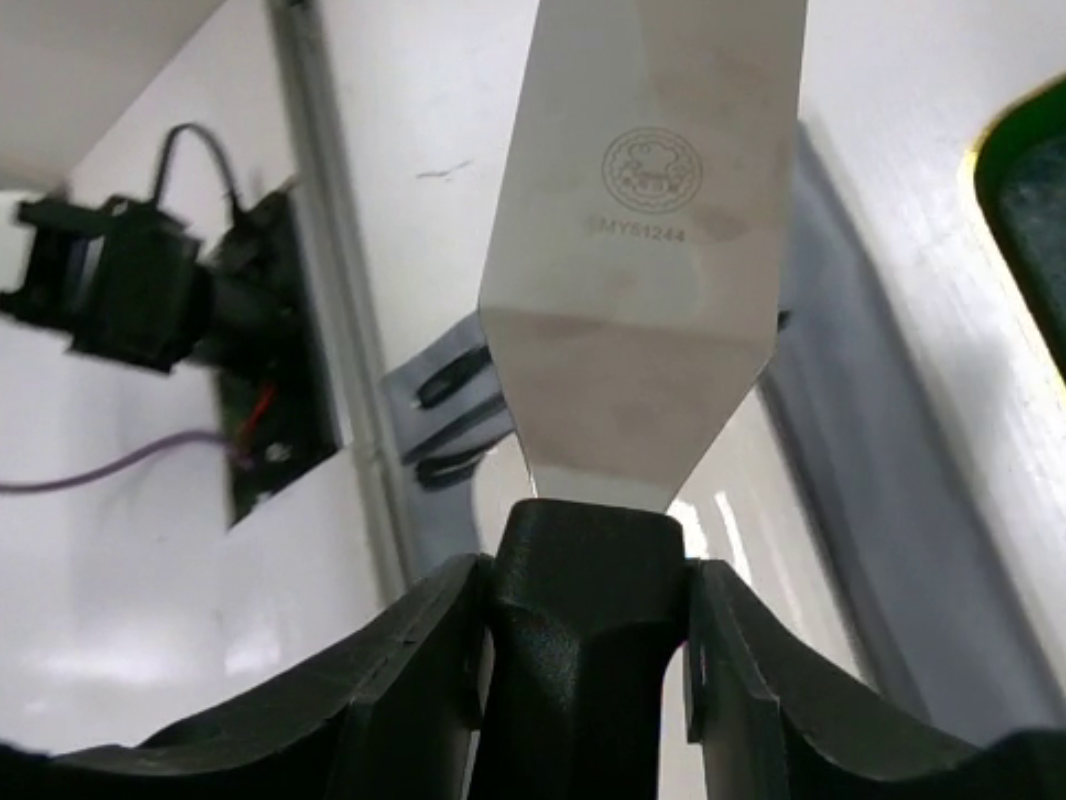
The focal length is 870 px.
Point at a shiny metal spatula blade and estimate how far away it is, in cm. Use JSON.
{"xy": [639, 239], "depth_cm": 18.0}
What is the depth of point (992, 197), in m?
0.33
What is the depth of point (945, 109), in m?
0.35
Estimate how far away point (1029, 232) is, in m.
0.32
